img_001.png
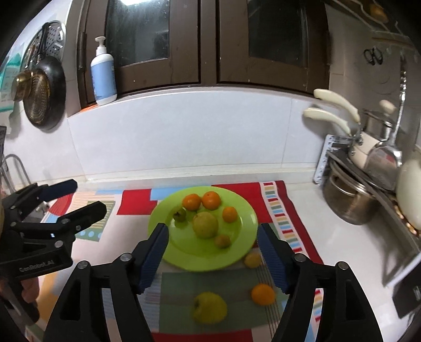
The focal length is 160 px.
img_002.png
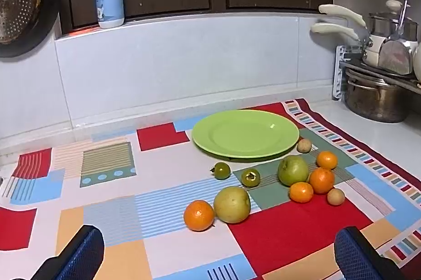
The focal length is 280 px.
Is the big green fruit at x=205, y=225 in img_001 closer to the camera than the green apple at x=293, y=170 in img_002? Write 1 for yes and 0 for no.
1
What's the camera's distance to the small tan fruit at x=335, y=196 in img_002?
~0.376 m.
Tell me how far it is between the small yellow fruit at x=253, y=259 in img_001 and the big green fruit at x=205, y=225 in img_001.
~0.102 m.
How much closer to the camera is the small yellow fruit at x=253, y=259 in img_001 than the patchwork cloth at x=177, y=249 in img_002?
0.093 m.
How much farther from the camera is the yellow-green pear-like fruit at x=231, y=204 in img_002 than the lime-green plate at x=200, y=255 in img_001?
0.091 m.
